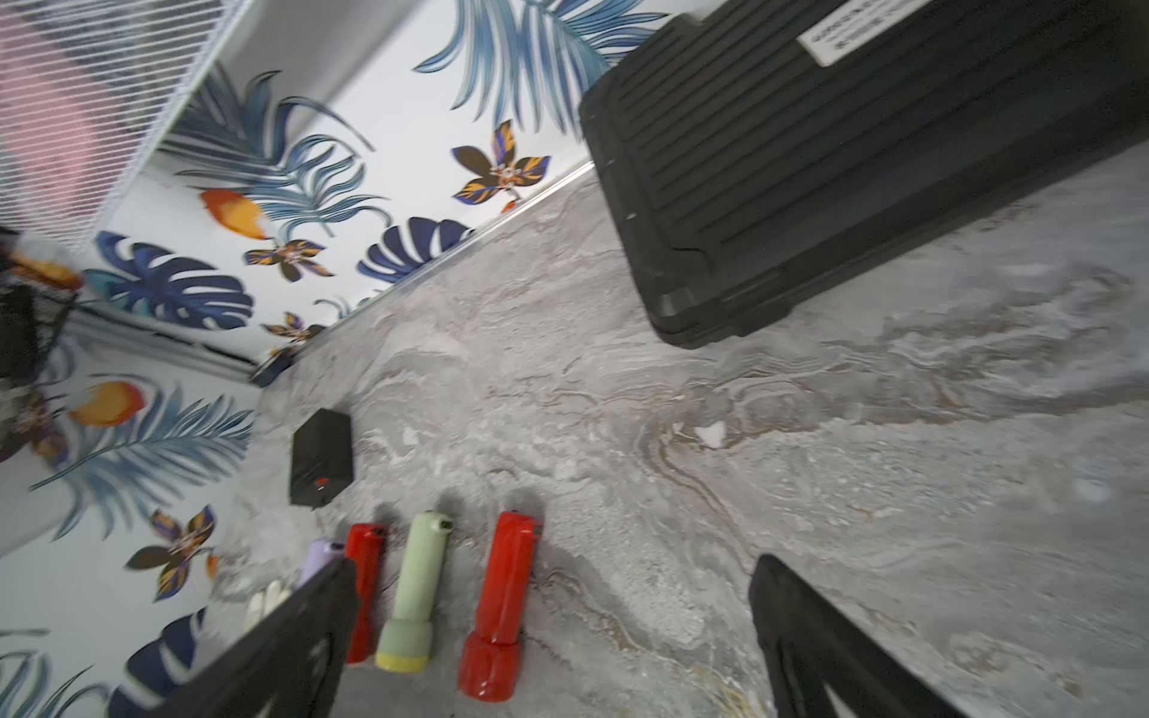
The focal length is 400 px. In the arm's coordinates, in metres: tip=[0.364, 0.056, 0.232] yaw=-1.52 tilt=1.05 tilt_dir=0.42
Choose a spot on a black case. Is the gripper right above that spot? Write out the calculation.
Black case: pixel (780, 170)
Going straight down, the gripper lands at: (740, 579)
Gap right in the picture ≈ 0.082 m
Gap up in the picture ≈ 0.218 m
Picture right, in the arm's axes = (cos(yaw), sin(yaw)) = (cos(-1.52), sin(-1.52)) = (0.051, -0.999)
Picture up, in the arm's axes = (-sin(yaw), cos(yaw)) = (0.999, 0.051)
Move = gap right * picture right + gap up * picture up = 0.082 * (0.051, -0.999) + 0.218 * (0.999, 0.051) = (0.222, -0.071) m
Target = tip + move = (0.364, 0.056) + (0.222, -0.071) = (0.586, -0.015) m
Distance to move = sqrt(0.222^2 + (-0.071)^2) = 0.233 m
Lined up (within 0.02 m)? 0.233 >= 0.02, so no
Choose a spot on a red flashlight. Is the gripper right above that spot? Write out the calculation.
Red flashlight: pixel (365, 542)
Going straight down, the gripper lands at: (740, 579)
Gap right in the picture ≈ -0.373 m
Gap up in the picture ≈ 0.031 m
Picture right, in the arm's axes = (cos(yaw), sin(yaw)) = (cos(-1.52), sin(-1.52)) = (0.051, -0.999)
Picture up, in the arm's axes = (-sin(yaw), cos(yaw)) = (0.999, 0.051)
Move = gap right * picture right + gap up * picture up = -0.373 * (0.051, -0.999) + 0.031 * (0.999, 0.051) = (0.012, 0.374) m
Target = tip + move = (0.364, 0.056) + (0.012, 0.374) = (0.376, 0.430) m
Distance to move = sqrt(0.012^2 + 0.374^2) = 0.374 m
Lined up (within 0.02 m)? 0.374 >= 0.02, so no
